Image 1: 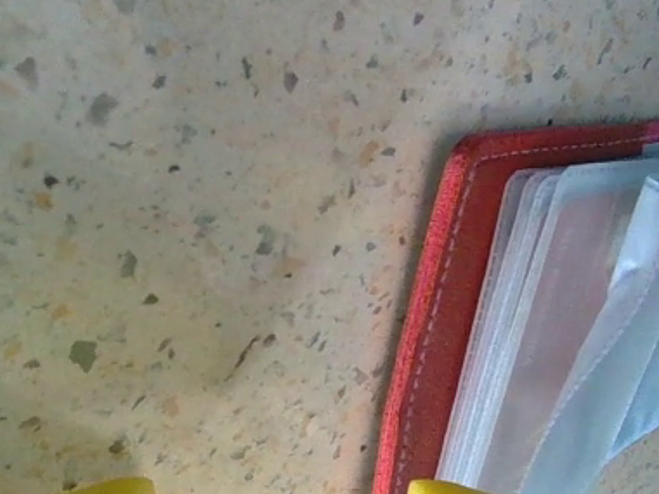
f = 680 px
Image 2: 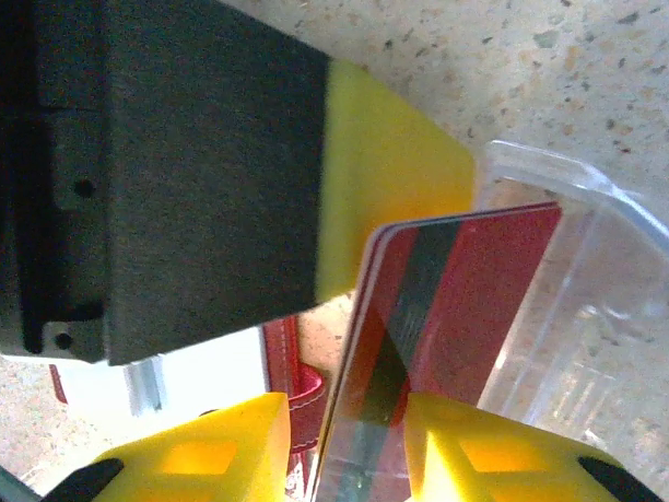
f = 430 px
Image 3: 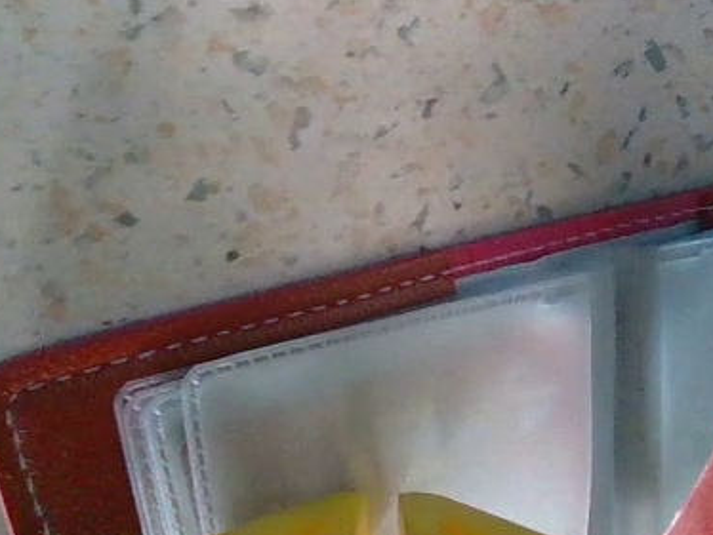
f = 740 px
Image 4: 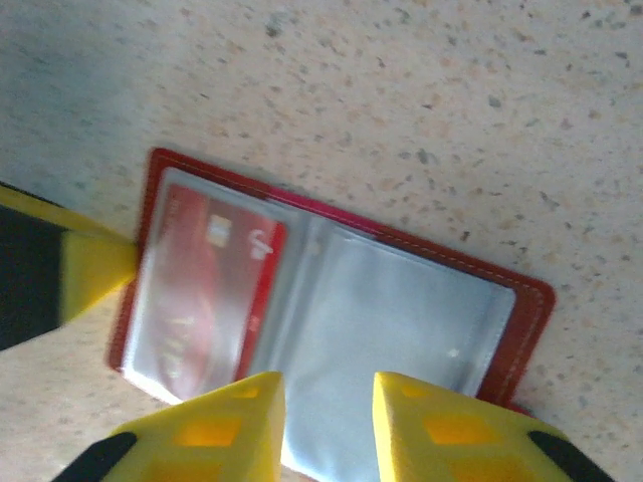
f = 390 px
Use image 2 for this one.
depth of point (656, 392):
4.0 inches.
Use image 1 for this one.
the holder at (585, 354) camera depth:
5.9 inches.
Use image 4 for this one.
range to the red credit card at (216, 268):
5.9 inches.
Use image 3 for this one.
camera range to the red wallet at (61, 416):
3.2 inches.
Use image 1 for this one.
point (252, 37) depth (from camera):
3.0 inches.
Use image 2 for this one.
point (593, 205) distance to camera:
3.7 inches.
